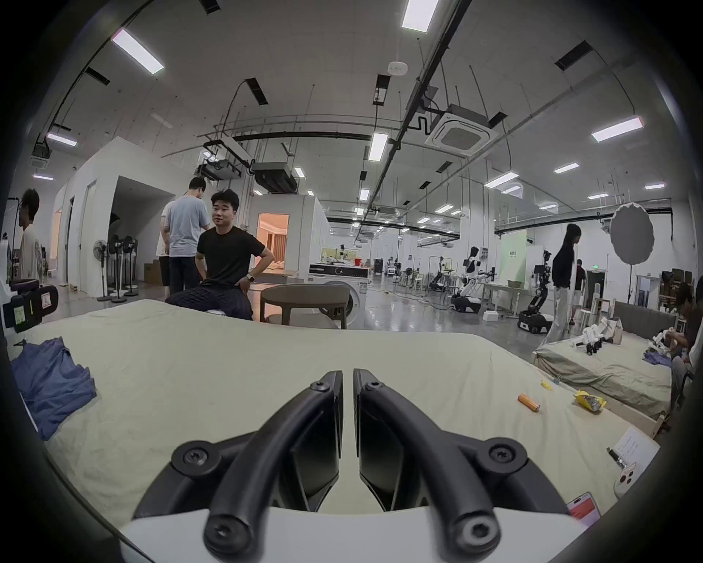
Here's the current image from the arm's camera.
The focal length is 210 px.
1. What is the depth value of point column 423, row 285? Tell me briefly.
I'd say 25.0 ft.
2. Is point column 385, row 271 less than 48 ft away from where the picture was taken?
yes
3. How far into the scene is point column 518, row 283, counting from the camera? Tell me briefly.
Estimated at 12.3 ft.
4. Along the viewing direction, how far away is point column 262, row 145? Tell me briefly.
It's 18.7 ft away.
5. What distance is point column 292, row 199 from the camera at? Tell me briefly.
It's roughly 21.6 ft from the lens.
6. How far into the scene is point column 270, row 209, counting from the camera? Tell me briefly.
Its depth is about 21.7 ft.
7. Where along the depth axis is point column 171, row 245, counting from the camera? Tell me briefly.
Its depth is about 5.2 ft.
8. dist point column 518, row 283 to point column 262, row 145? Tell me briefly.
The distance is about 28.0 ft.
